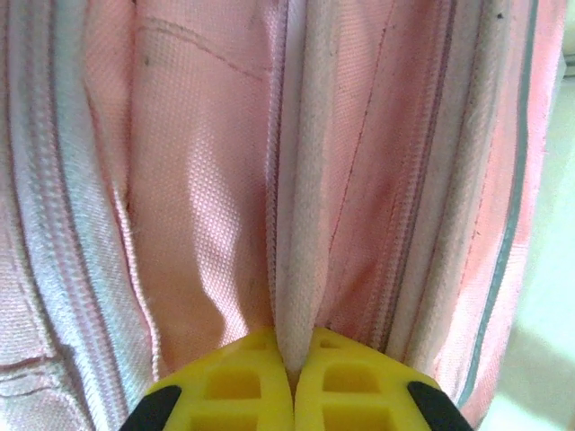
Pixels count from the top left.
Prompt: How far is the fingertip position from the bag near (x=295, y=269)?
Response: 0.027 m

